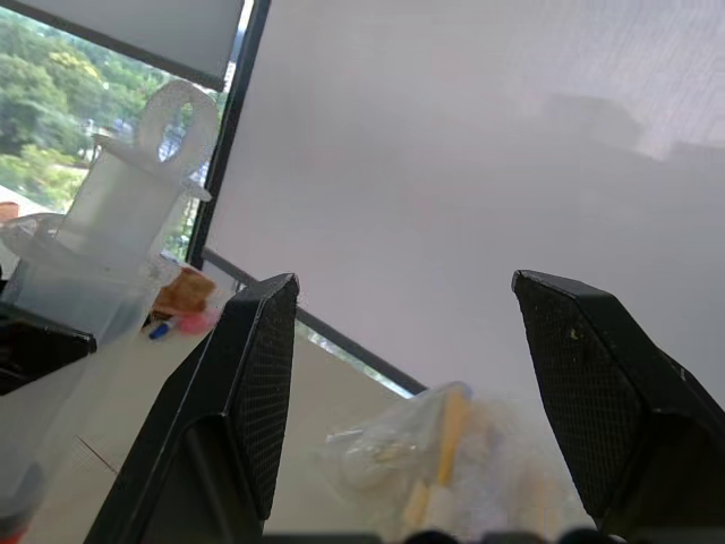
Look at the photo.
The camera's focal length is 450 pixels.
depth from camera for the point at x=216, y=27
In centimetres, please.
91.8 centimetres
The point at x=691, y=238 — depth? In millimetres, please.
560 millimetres
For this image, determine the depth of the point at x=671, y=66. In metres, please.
0.549 metres
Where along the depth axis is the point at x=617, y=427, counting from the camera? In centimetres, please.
6.4 centimetres
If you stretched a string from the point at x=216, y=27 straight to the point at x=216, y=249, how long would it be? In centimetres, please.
45.6 centimetres
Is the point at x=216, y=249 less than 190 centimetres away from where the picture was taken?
yep
